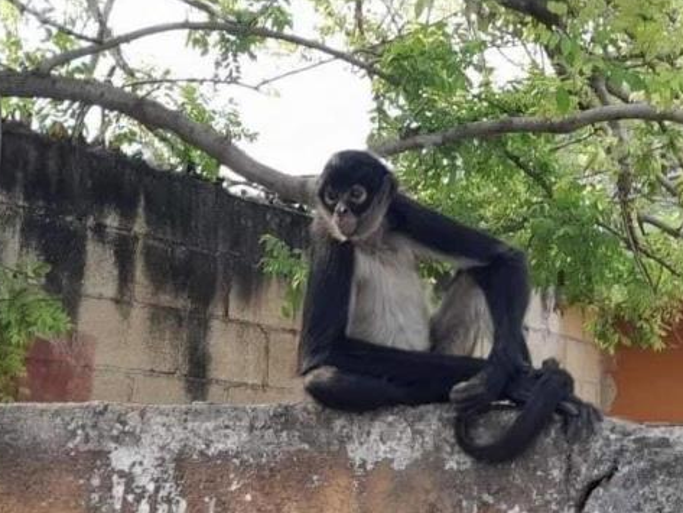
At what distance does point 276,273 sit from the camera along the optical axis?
7722 millimetres

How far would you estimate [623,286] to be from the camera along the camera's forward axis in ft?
28.7

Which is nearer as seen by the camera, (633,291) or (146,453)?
(146,453)

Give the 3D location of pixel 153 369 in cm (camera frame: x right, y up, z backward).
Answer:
(-103, -62, -766)

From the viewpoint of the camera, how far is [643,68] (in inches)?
279

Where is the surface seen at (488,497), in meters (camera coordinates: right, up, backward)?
(0.37, -0.61, -3.50)

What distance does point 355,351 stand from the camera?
4370 millimetres

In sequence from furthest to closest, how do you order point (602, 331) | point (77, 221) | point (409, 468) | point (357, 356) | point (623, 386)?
1. point (623, 386)
2. point (602, 331)
3. point (77, 221)
4. point (357, 356)
5. point (409, 468)

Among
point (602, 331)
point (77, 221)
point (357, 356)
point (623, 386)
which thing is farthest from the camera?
point (623, 386)

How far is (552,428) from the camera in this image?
3.50 meters

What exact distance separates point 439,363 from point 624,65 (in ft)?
9.71

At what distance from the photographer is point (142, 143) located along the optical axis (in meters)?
8.83

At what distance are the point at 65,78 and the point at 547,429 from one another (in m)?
4.96

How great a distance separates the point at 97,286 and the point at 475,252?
10.9 ft

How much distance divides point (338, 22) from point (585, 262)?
3.00 meters

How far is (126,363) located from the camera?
7531mm

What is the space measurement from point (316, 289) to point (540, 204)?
3473 mm

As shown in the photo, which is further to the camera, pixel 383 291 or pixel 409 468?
pixel 383 291

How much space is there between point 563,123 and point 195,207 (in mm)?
2166

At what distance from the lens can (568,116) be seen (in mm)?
7233

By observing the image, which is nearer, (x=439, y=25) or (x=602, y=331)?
(x=439, y=25)

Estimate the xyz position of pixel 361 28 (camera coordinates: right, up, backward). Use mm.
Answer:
(137, 1546, -9462)

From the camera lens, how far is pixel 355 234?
474cm
